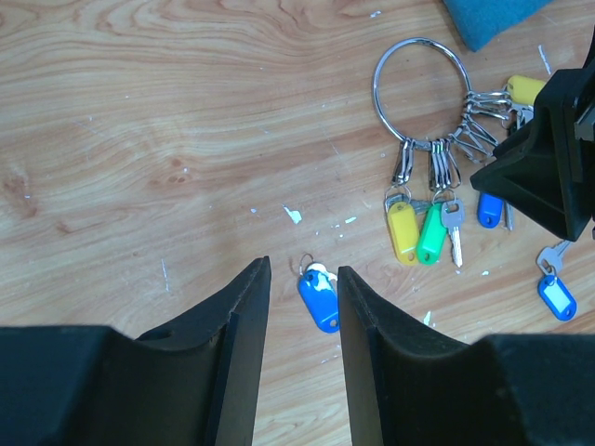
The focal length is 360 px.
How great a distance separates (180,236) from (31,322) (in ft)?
0.332

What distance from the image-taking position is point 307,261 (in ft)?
0.846

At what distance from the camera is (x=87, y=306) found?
0.735ft

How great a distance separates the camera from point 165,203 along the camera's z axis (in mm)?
233

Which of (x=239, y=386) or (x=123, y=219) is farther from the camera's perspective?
(x=123, y=219)

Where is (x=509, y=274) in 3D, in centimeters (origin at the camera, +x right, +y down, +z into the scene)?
(17.3, 4.0, 30.1)

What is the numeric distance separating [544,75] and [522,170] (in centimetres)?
14.8

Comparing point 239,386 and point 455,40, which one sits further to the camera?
point 455,40

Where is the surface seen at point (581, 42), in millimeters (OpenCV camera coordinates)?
(241, -160, 312)

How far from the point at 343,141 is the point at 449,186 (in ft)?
0.301

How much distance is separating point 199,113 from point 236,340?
0.193 metres

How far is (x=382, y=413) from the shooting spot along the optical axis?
6.3 centimetres

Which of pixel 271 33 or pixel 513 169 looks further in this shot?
pixel 271 33

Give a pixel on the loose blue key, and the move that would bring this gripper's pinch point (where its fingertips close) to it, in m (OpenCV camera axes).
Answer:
(319, 299), offset (0.012, 0.033, 0.107)

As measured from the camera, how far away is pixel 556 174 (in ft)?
0.649

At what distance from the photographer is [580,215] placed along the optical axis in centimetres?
19.6

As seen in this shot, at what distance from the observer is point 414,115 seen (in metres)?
0.275

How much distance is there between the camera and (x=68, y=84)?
218mm
